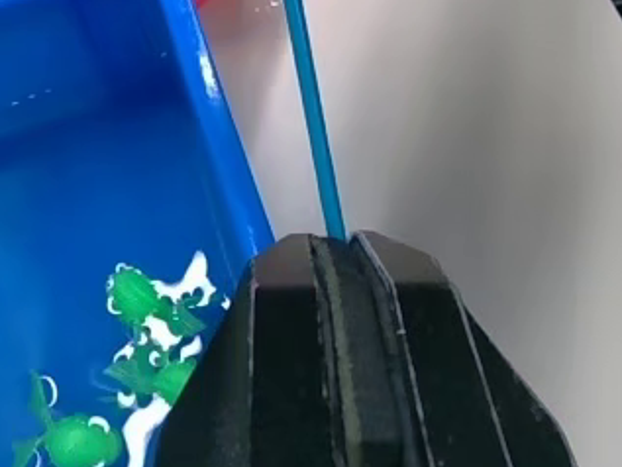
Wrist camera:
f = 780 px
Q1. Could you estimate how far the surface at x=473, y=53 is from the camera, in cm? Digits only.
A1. 32.3

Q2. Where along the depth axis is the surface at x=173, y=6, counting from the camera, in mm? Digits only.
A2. 228

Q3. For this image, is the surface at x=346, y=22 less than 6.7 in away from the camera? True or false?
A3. False

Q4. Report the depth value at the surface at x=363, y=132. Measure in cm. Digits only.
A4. 30.5

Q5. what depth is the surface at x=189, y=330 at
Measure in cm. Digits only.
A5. 24.8

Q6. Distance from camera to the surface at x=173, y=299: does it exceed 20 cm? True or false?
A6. True

